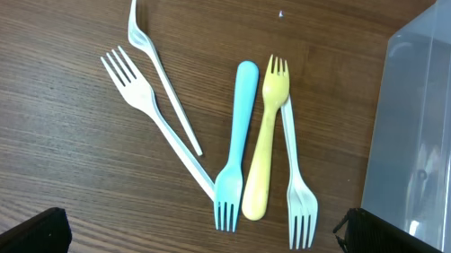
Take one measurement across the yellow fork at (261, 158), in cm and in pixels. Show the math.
Real span: about 15.9 cm
Endpoints: (250, 219), (281, 59)
Apparent span = sqrt((281 - 250)^2 + (219 - 59)^2) = 163 px
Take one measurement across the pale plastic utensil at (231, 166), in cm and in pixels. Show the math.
Real span: about 15.9 cm
Endpoints: (222, 230), (247, 61)
Apparent span = sqrt((247 - 222)^2 + (230 - 61)^2) = 171 px
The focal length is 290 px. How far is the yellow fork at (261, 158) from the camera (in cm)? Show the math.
Distance from the camera = focal length * real span / apparent span = 290 * 15.9 / 163 = 28.3 cm
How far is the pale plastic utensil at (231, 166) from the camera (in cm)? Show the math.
Distance from the camera = focal length * real span / apparent span = 290 * 15.9 / 171 = 27.0 cm
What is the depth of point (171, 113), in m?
0.27
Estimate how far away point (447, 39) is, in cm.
21.6
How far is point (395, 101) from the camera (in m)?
0.28
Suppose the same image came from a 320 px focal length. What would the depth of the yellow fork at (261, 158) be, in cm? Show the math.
Distance from the camera = focal length * real span / apparent span = 320 * 15.9 / 163 = 31.2 cm
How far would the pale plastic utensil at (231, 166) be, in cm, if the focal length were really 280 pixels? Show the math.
Distance from the camera = focal length * real span / apparent span = 280 * 15.9 / 171 = 26.0 cm
